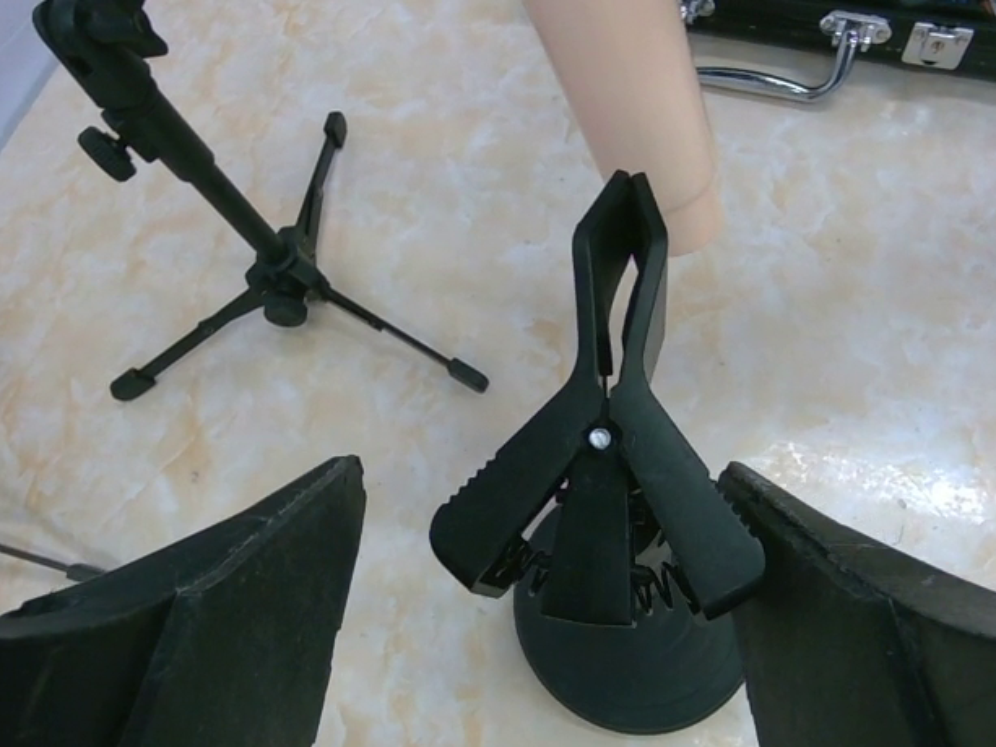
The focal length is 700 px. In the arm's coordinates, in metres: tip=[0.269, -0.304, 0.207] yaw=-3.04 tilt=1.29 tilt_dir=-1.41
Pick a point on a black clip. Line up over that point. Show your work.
Black clip: at (598, 455)
Going straight down, the gripper lands at: (614, 597)
Offset right in the picture ≈ 0.018 m (measured parallel to the ground, though from here the point appears left of the landing spot)
Offset up in the picture ≈ -0.007 m (measured parallel to the ground, though from here the point appears above the landing spot)
Picture right, in the arm's axes = (cos(yaw), sin(yaw)) = (cos(-3.04), sin(-3.04)) = (-0.995, -0.101)
Picture up, in the arm's axes = (-sin(yaw), cos(yaw)) = (0.101, -0.995)
Move = offset right × picture right + offset up × picture up = 0.018 × (-0.995, -0.101) + (-0.007) × (0.101, -0.995) = (-0.019, 0.005) m
Goal = tip + move = (0.269, -0.304) + (-0.019, 0.005) = (0.250, -0.299) m
Length of the move = √((-0.019)² + 0.005²) = 0.01965 m
Lined up before the move (within 0.02 m)? 0.01965 < 0.02, so yes
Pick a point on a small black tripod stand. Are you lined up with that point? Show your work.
Small black tripod stand: at (101, 39)
Going straight down, the gripper lands at: (614, 597)
Offset right in the picture ≈ -0.146 m
Offset up in the picture ≈ 0.158 m
Picture right, in the arm's axes = (cos(yaw), sin(yaw)) = (cos(-3.04), sin(-3.04)) = (-0.995, -0.101)
Picture up, in the arm's axes = (-sin(yaw), cos(yaw)) = (0.101, -0.995)
Move = offset right × picture right + offset up × picture up = -0.146 × (-0.995, -0.101) + 0.158 × (0.101, -0.995) = (0.161, -0.142) m
Goal = tip + move = (0.269, -0.304) + (0.161, -0.142) = (0.430, -0.446) m
Length of the move = √(0.161² + (-0.142)²) = 0.215 m
Lined up (within 0.02 m)? 0.215 ≥ 0.02, so no
